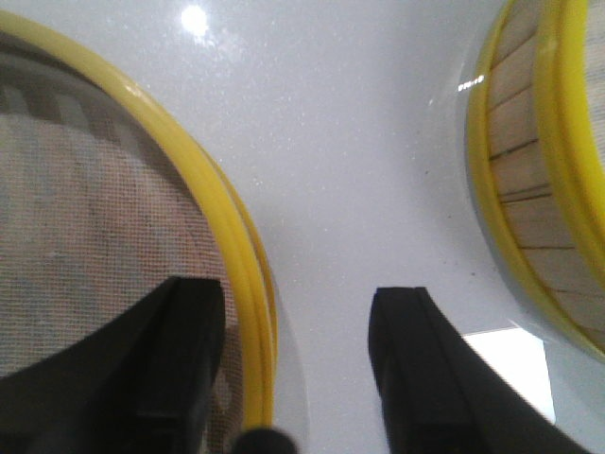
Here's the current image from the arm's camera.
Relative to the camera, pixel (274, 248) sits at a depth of 18.8 cm.
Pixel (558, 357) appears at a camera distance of 19.0 cm.
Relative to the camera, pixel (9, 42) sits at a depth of 14.7 cm.
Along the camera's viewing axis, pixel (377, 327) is 10.6 cm out.
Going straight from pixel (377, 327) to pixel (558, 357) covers 12.5 cm.
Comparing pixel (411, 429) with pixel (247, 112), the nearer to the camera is pixel (411, 429).
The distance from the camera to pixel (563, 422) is 18.8 cm.
